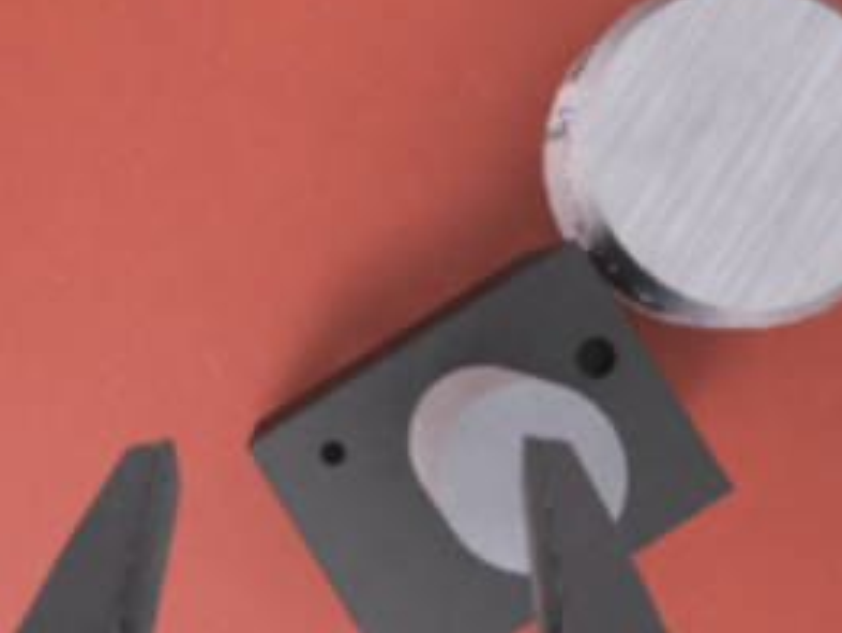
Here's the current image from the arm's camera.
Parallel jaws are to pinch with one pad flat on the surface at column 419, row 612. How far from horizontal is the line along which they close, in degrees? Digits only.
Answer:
90
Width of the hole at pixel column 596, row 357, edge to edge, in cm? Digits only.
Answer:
0.9
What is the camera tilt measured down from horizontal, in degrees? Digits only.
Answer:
85
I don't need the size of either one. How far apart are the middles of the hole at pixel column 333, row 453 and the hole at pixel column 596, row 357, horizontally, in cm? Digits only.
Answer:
5.8
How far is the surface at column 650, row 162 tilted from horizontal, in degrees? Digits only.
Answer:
0
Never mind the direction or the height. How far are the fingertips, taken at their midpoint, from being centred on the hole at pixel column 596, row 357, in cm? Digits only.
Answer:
5.6
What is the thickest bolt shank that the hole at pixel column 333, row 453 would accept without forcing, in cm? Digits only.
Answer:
0.5
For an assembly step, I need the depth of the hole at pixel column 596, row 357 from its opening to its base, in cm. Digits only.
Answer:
1.2
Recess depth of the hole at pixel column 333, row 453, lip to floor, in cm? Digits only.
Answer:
1.0
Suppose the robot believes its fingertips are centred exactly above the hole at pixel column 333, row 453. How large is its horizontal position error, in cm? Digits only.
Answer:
1.0
